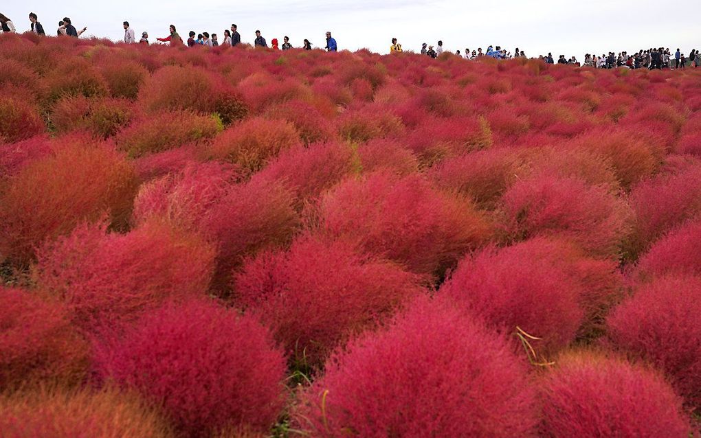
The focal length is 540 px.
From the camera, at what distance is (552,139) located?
696 cm

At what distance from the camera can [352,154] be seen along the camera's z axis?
180 inches

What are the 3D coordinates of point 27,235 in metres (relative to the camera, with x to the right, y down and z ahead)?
(-1.82, 0.09, 3.02)

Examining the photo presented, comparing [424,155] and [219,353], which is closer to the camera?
[219,353]

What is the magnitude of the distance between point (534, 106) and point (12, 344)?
921cm

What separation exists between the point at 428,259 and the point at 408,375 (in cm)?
160

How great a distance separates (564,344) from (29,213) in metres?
3.02

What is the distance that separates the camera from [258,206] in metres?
3.32

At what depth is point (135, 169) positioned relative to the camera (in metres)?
3.91

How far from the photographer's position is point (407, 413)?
177 centimetres

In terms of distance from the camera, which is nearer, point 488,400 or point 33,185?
point 488,400

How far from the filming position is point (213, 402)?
192 cm

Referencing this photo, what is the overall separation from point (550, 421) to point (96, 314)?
1.96 m

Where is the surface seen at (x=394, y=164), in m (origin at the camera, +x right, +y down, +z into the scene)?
(0.40, -0.50, 4.88)

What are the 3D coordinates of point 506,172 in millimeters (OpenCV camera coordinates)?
(1416, -420, 4852)

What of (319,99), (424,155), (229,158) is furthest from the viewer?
(319,99)

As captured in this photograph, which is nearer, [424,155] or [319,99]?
[424,155]

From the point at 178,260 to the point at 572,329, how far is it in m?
2.04

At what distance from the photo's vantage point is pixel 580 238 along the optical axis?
3.66 metres

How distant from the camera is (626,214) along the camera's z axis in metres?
4.19

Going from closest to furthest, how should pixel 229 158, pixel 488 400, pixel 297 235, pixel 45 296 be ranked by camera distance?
pixel 488 400, pixel 45 296, pixel 297 235, pixel 229 158

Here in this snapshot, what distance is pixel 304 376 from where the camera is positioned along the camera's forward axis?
7.70 feet

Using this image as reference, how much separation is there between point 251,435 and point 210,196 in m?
1.92
